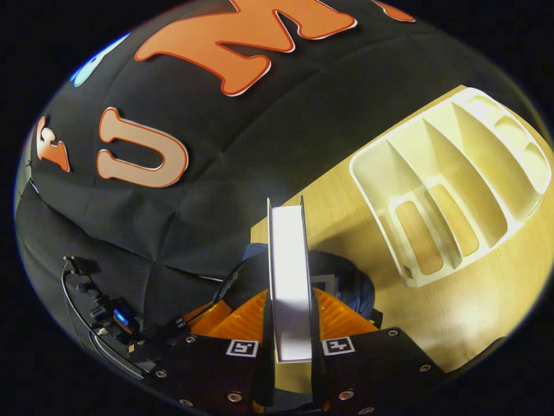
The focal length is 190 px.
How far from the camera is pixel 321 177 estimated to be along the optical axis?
0.588 meters

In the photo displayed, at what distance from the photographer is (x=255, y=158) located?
0.476 m

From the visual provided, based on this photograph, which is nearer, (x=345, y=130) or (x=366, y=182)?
(x=366, y=182)

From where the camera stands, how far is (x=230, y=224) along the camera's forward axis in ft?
2.361

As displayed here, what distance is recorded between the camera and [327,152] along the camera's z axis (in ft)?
1.633

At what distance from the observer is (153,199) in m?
0.538

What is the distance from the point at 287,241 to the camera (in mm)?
146

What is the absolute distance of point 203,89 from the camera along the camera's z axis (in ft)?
0.893

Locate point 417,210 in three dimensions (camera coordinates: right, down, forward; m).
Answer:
(0.289, 0.002, 0.300)

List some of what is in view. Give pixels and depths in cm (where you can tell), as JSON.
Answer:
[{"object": "schoolbag", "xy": [352, 283], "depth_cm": 32.0}, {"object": "white bookshelf", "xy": [456, 185]}, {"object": "table", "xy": [468, 300]}]

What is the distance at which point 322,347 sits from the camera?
0.057m

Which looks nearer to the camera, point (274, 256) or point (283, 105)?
point (274, 256)

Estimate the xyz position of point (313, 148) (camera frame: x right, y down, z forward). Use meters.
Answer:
(0.098, -0.185, 0.477)

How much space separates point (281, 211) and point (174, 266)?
762 millimetres

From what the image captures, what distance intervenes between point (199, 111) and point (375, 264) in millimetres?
528

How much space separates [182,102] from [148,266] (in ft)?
2.283

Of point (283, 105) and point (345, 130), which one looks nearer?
point (283, 105)

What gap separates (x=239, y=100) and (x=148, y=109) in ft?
0.678
